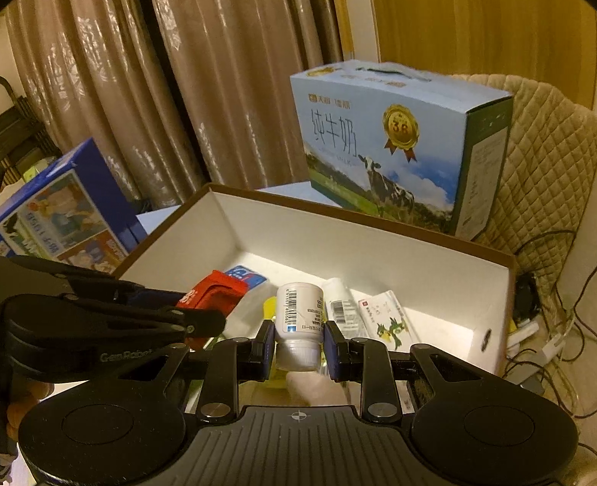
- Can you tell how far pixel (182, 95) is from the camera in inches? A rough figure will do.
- about 45in
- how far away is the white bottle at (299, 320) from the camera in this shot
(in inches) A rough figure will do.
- about 5in
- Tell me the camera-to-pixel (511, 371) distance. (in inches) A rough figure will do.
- about 17in
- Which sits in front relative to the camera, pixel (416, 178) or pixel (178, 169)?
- pixel (416, 178)
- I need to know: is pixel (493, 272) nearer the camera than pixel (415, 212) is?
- yes
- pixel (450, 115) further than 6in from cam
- yes
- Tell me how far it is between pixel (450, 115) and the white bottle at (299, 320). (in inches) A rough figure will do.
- about 8in
